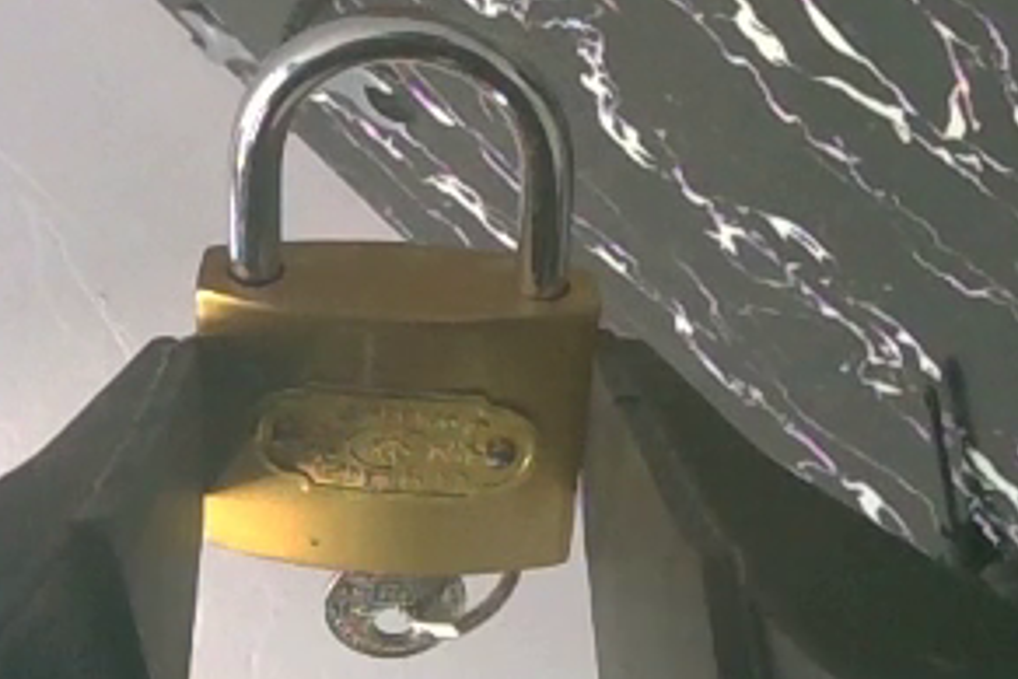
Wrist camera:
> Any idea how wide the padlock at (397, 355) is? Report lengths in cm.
3.7 centimeters
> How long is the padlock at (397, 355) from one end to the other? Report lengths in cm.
5.4 centimeters
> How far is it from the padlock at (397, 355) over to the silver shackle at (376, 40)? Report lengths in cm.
2.9 centimeters
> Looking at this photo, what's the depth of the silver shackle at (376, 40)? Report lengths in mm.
138 millimeters
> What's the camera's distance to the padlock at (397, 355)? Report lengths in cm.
13.8 centimeters
